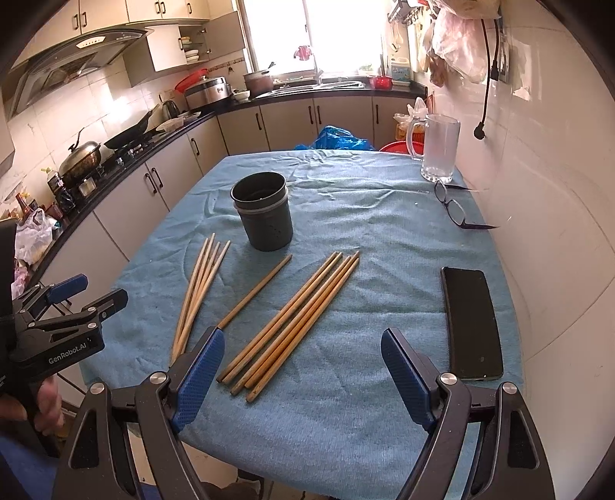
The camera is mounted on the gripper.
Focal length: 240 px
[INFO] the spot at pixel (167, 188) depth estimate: 112 centimetres.
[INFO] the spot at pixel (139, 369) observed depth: 25 centimetres.
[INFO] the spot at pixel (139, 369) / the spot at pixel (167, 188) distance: 118 centimetres.
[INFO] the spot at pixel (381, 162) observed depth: 53 centimetres.
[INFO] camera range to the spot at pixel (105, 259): 78 centimetres.
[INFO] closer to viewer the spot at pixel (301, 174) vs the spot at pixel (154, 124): The spot at pixel (301, 174).
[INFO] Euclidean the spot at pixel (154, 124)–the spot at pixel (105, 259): 124 centimetres.
